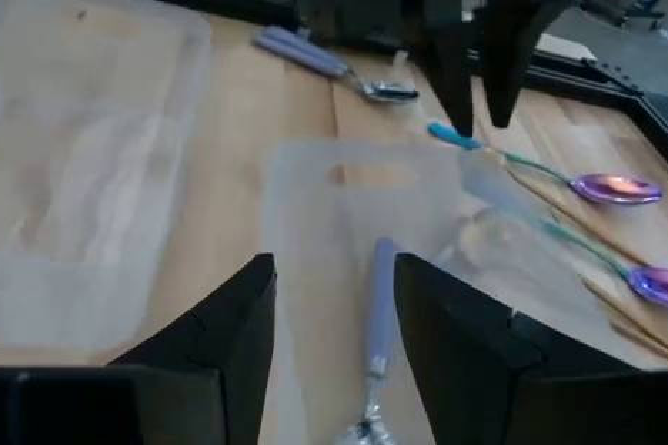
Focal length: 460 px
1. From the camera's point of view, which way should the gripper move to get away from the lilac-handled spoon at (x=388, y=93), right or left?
left
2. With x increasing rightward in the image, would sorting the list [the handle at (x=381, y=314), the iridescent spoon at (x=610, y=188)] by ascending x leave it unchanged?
yes
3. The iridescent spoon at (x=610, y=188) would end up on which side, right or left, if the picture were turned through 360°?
right
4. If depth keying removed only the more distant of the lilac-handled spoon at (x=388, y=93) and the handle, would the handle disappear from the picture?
no
